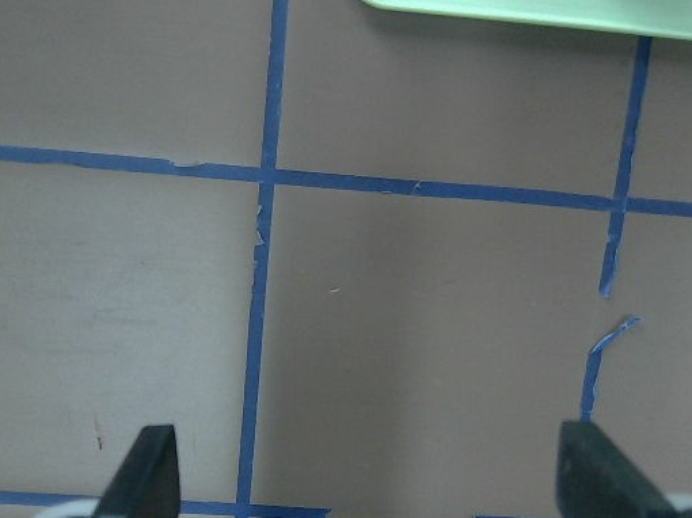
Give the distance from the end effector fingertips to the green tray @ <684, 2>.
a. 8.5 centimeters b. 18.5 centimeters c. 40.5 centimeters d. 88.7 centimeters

c

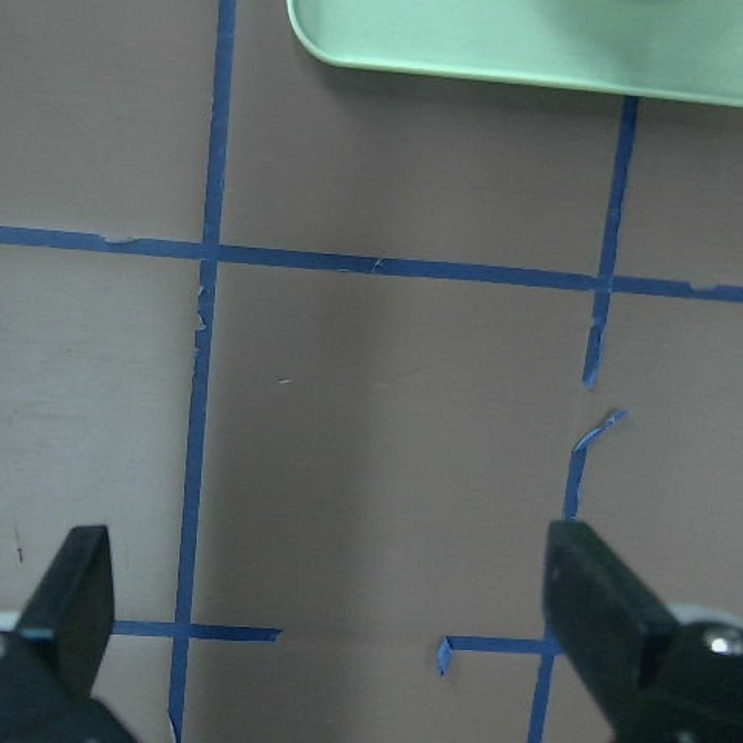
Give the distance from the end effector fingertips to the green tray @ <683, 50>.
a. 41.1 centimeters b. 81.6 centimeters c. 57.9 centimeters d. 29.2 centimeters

a

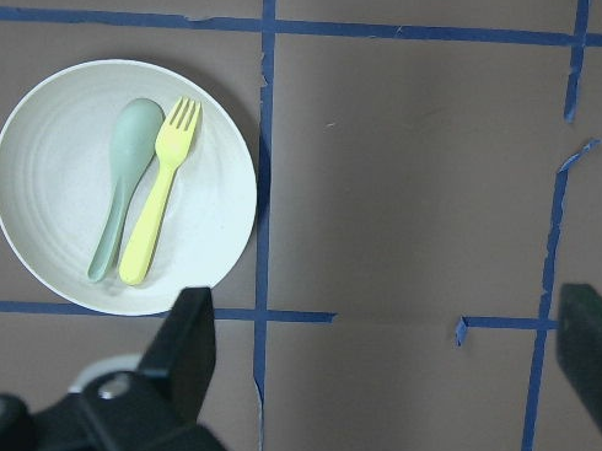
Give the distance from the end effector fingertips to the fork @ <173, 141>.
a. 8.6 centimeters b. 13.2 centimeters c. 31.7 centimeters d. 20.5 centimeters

c

